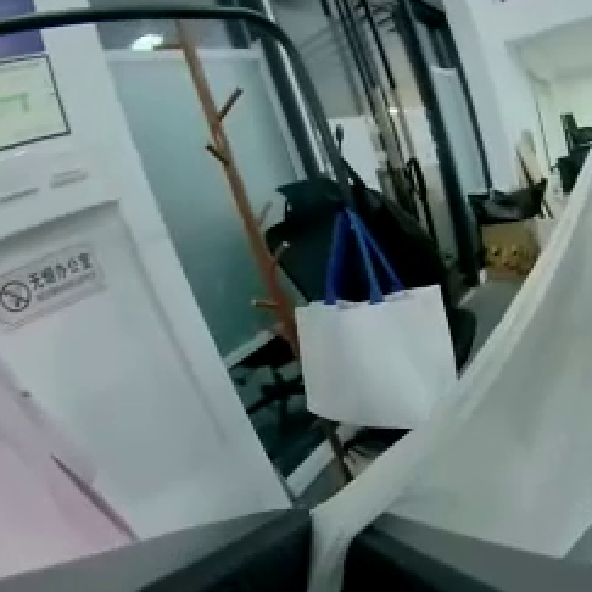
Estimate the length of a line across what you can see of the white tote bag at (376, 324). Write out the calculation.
Actual size ≈ 38.3 cm
Edge pixels: (376, 244), (376, 425)
Size in the image = 425 - 244 = 181 px
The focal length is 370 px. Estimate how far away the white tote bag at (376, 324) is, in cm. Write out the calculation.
Depth = focal length * actual size / size in the image = 370 * 38.3 / 181 = 78.3 cm
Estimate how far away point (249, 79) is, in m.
1.466
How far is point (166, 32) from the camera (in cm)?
117.7
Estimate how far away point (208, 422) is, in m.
0.993
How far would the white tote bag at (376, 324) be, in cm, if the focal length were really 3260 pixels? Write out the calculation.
Depth = focal length * actual size / size in the image = 3260 * 38.3 / 181 = 689.8 cm
